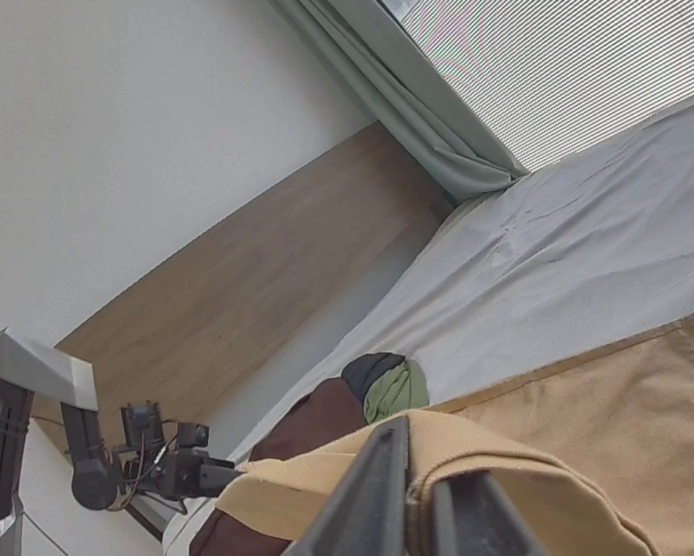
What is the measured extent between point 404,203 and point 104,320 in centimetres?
103.6

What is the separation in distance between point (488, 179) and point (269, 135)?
0.77 metres

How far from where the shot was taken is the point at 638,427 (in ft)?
0.81

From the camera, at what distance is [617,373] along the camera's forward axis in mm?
310

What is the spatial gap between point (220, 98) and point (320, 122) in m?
0.37

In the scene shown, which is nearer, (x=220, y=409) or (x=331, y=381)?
(x=331, y=381)

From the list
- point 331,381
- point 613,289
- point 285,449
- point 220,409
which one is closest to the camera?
point 613,289

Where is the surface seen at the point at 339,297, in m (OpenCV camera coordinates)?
(-0.025, 0.061, 1.209)

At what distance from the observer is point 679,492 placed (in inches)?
7.20

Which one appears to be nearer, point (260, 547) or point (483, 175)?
point (260, 547)

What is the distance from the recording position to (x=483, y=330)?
23.39 inches

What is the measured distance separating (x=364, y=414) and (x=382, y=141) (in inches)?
42.72

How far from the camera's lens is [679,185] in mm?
453

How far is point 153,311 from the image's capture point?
998mm

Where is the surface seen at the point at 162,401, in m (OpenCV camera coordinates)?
(-0.474, 0.319, 0.947)

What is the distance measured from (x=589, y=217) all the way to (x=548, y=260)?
129mm

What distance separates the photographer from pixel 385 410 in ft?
1.85

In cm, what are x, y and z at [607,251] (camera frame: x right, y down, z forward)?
(39.1, -3.1, 49.3)

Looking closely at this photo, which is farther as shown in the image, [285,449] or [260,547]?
[285,449]

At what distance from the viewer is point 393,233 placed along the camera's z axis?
4.375ft

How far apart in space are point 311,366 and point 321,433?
52.0cm

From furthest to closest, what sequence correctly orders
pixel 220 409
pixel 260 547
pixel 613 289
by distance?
pixel 220 409, pixel 260 547, pixel 613 289

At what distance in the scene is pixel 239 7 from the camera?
1.27 meters
